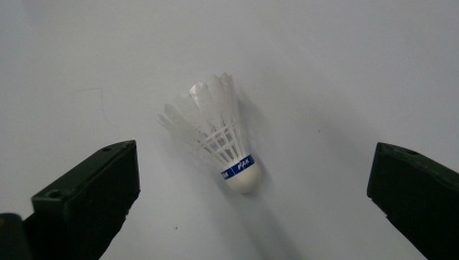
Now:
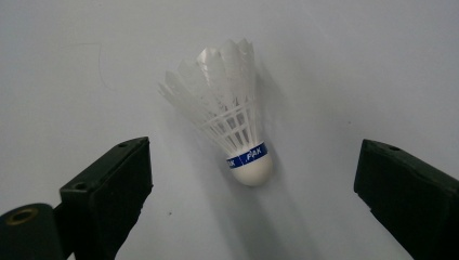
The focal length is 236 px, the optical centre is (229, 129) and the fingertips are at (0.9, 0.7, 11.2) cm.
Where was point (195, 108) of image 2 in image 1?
[190, 132]
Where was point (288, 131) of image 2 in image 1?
[270, 144]
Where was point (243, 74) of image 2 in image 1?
[226, 100]
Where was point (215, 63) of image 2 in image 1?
[204, 93]
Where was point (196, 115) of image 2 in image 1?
[191, 137]
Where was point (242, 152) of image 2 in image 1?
[233, 164]
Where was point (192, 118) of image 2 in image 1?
[188, 141]
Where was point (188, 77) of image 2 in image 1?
[183, 106]
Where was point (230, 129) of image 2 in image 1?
[221, 146]
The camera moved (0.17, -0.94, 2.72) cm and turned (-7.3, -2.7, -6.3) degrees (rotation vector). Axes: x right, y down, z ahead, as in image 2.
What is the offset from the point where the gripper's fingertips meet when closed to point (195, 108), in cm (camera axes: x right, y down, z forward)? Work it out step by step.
Match in image 1: (190, 132)
Lens distortion: small
With the camera's turn undone = (190, 132) rotated by (7.3, 2.7, 6.3) degrees = (203, 98)
Shift in y = 98 − 108 = -10 px
Pixels from centre = 98 − 129 = -31 px
Depth = (focal length × move down − pixels from centre × move ahead) / shift = (236 × (-0.94) − (-31) × 2.72) / (-10) = (-221.84 − (-84.32)) / (-10) = -137.52 / (-10) = 13.8 cm
Right of the camera = (x − centre x) × depth / focal length = (195 − 229) × 13.8 / 236 = -2.0 cm
Down from the camera = (y − centre y) × depth / focal length = (108 − 129) × 13.8 / 236 = -1.2 cm
Offset = (right, down, depth) − fingertips = (-2.0, -1.2, 13.8) − (0.9, 0.7, 11.2) = (-2.9, -1.9, 2.6) cm
Would the fingertips close on that exact spot? no
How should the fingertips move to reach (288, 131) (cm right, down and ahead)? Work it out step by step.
Match in image 1: (270, 144)
Lens distortion: small
With the camera's turn undone = (270, 144) rotated by (7.3, 2.7, 6.3) degrees = (281, 119)
Shift in y = 119 − 131 = -12 px
Pixels from centre = 119 − 129 = -10 px
Depth = (focal length × move down − pixels from centre × move ahead) / shift = (236 × (-0.94) − (-10) × 2.72) / (-12) = (-221.84 − (-27.2)) / (-12) = -194.64 / (-12) = 16.2 cm
Right of the camera = (x − centre x) × depth / focal length = (288 − 229) × 16.2 / 236 = 4.0 cm
Down from the camera = (y − centre y) × depth / focal length = (131 − 129) × 16.2 / 236 = 0.1 cm
Offset = (right, down, depth) − fingertips = (4.0, 0.1, 16.2) − (0.9, 0.7, 11.2) = (3.1, -0.6, 5.0) cm
Would the fingertips close on that exact spot? no
